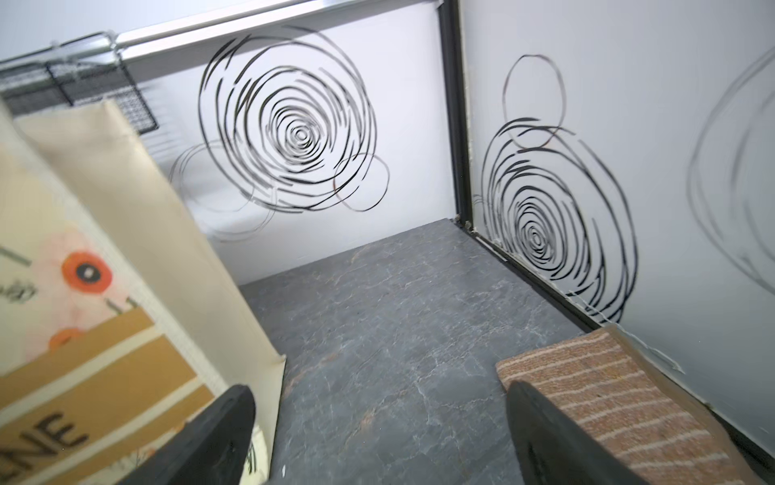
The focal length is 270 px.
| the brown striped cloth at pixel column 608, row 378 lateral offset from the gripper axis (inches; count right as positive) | 7.8 |
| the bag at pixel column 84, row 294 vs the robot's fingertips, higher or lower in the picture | higher |
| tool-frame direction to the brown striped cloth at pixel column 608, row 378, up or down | down |
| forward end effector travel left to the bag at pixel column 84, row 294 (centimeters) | 7.7 |
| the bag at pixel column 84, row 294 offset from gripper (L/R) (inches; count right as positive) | -7.5 |
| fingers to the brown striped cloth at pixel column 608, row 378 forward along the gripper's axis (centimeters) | 10.1 |
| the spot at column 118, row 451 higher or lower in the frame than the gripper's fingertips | lower |
